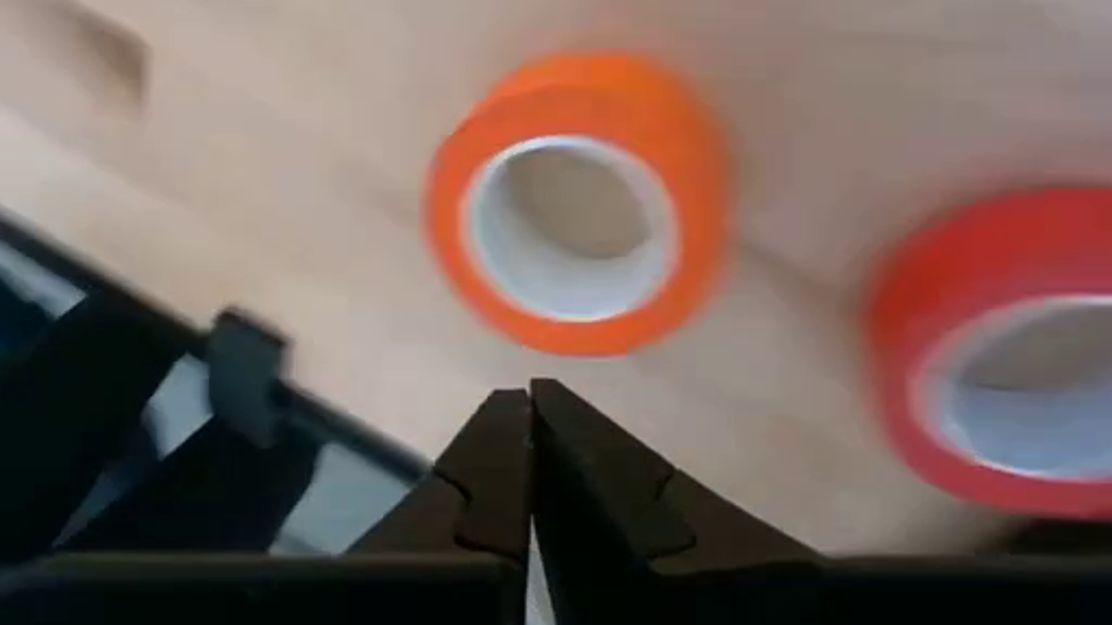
1. Passing an item from the spot of the red roll @ (x=1041, y=454) to the spot of the orange tape roll @ (x=595, y=107), which image direction does it move: left or right?
Left
2. If the robot must leave behind whichever item appears nearer the top of the photo, which of the orange tape roll @ (x=595, y=107) or the red roll @ (x=1041, y=454) does it take?
The red roll
3. If this photo were flipped top to bottom, which half would the red roll @ (x=1041, y=454) appear in, left or right?
Right
